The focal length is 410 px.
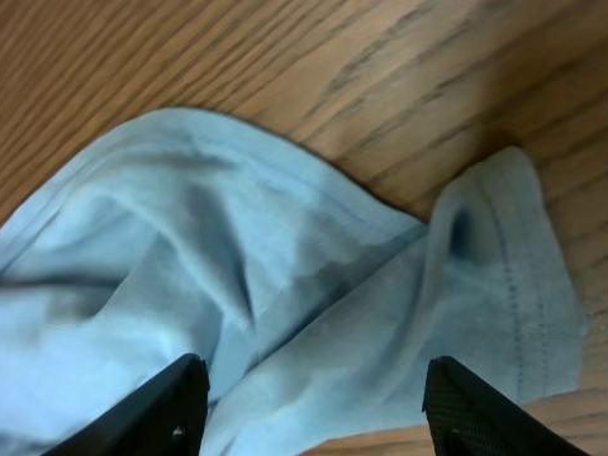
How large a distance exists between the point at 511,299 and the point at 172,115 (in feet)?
0.397

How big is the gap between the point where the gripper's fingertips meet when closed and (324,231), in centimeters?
5.3

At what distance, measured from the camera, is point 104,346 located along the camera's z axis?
17.0cm

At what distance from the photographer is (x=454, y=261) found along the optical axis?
11.8 centimetres

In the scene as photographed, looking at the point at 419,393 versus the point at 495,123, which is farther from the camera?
the point at 419,393

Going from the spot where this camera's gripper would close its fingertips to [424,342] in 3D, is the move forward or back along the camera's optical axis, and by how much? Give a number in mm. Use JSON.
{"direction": "forward", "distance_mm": 31}

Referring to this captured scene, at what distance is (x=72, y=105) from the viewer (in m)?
0.154

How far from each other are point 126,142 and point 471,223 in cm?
11.9

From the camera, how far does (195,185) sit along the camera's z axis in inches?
5.42

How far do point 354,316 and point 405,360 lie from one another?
0.021 meters

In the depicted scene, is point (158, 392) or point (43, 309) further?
point (43, 309)

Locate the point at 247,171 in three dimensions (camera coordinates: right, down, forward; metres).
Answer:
(-0.019, -0.019, 0.137)

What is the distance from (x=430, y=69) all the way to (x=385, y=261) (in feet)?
0.190

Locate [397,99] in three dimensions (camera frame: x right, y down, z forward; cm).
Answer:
(2.6, -3.6, 11.3)

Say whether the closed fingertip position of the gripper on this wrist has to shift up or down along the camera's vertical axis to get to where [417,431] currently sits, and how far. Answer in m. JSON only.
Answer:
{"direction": "down", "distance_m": 0.041}

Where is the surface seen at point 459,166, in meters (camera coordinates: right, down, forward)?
(0.044, -0.017, 0.114)

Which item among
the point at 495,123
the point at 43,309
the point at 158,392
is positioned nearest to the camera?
the point at 158,392

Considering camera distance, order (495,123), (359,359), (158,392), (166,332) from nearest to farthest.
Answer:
(158,392)
(495,123)
(359,359)
(166,332)

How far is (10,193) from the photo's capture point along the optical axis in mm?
184

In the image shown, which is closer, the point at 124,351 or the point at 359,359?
the point at 359,359

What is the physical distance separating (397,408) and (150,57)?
0.144 meters

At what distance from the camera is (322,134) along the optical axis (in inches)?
4.91

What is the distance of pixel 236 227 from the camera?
0.142 metres

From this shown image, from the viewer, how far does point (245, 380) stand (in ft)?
0.515

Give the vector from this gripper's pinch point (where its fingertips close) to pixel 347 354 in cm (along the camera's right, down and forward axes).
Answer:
(1.2, 0.6, 3.8)

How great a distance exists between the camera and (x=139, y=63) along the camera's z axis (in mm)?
138

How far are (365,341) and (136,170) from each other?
95 mm
